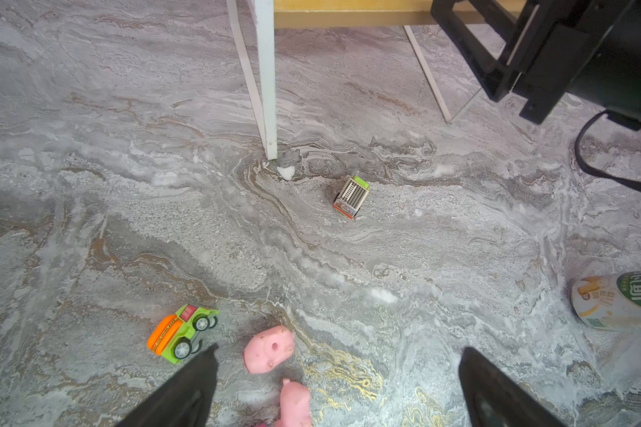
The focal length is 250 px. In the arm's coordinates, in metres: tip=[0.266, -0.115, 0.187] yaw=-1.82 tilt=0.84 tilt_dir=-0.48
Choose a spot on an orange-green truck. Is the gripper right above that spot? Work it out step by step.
Orange-green truck: at (180, 334)
Where the gripper would land: (296, 331)
Gap right in the image ≈ -0.099 m
Gap up in the image ≈ 0.002 m
Image right, in the arm's axes = (cos(yaw), sin(yaw)) = (cos(-1.82), sin(-1.82)) = (-0.247, -0.969)
Image up, in the arm's axes = (-sin(yaw), cos(yaw)) = (0.969, -0.247)
Move = gap right * image right + gap up * image up = -0.099 * (-0.247, -0.969) + 0.002 * (0.969, -0.247) = (0.026, 0.095) m
New position = tip + move = (0.266, -0.115) + (0.026, 0.095) = (0.292, -0.020) m
Distance to move = sqrt(0.026^2 + 0.095^2) = 0.098 m
Lined up (within 0.02 m)? 0.098 >= 0.02, so no
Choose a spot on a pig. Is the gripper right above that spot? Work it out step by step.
Pig: at (269, 349)
Where the gripper would land: (296, 331)
Gap right in the image ≈ -0.026 m
Gap up in the image ≈ -0.012 m
Image right, in the arm's axes = (cos(yaw), sin(yaw)) = (cos(-1.82), sin(-1.82)) = (-0.247, -0.969)
Image up, in the arm's axes = (-sin(yaw), cos(yaw)) = (0.969, -0.247)
Move = gap right * image right + gap up * image up = -0.026 * (-0.247, -0.969) + (-0.012) * (0.969, -0.247) = (-0.005, 0.028) m
New position = tip + move = (0.266, -0.115) + (-0.005, 0.028) = (0.261, -0.087) m
Distance to move = sqrt((-0.005)^2 + 0.028^2) = 0.028 m
Lined up (within 0.02 m)? 0.028 >= 0.02, so no
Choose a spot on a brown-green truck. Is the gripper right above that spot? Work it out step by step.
Brown-green truck: at (351, 196)
Where the gripper would land: (296, 331)
Gap right in the image ≈ 0.050 m
Gap up in the image ≈ 0.130 m
Image right, in the arm's axes = (cos(yaw), sin(yaw)) = (cos(-1.82), sin(-1.82)) = (-0.247, -0.969)
Image up, in the arm's axes = (-sin(yaw), cos(yaw)) = (0.969, -0.247)
Move = gap right * image right + gap up * image up = 0.050 * (-0.247, -0.969) + 0.130 * (0.969, -0.247) = (0.114, -0.081) m
New position = tip + move = (0.266, -0.115) + (0.114, -0.081) = (0.380, -0.196) m
Distance to move = sqrt(0.114^2 + (-0.081)^2) = 0.140 m
Lined up (within 0.02 m)? 0.140 >= 0.02, so no
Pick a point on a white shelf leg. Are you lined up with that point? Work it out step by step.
White shelf leg: at (269, 96)
Where the gripper would land: (296, 331)
Gap right in the image ≈ -0.041 m
Gap up in the image ≈ 0.181 m
Image right, in the arm's axes = (cos(yaw), sin(yaw)) = (cos(-1.82), sin(-1.82)) = (-0.247, -0.969)
Image up, in the arm's axes = (-sin(yaw), cos(yaw)) = (0.969, -0.247)
Move = gap right * image right + gap up * image up = -0.041 * (-0.247, -0.969) + 0.181 * (0.969, -0.247) = (0.186, -0.005) m
New position = tip + move = (0.266, -0.115) + (0.186, -0.005) = (0.452, -0.120) m
Distance to move = sqrt(0.186^2 + (-0.005)^2) = 0.186 m
Lined up (within 0.02 m)? 0.186 >= 0.02, so no
